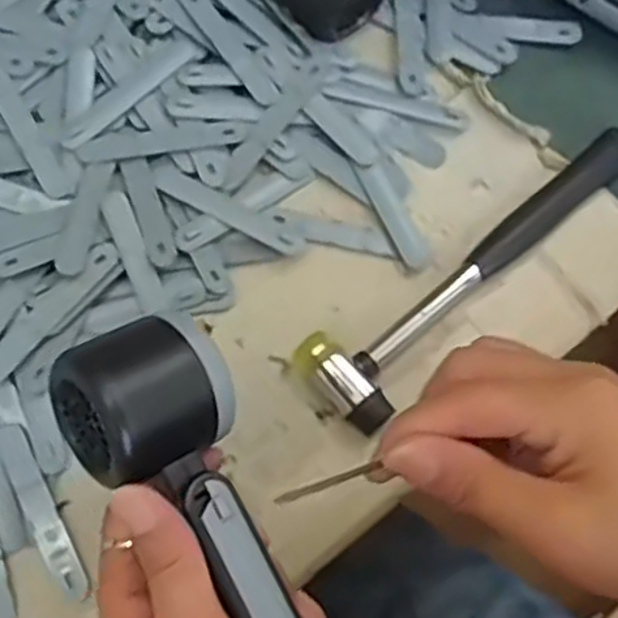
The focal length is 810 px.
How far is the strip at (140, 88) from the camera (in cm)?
47.1
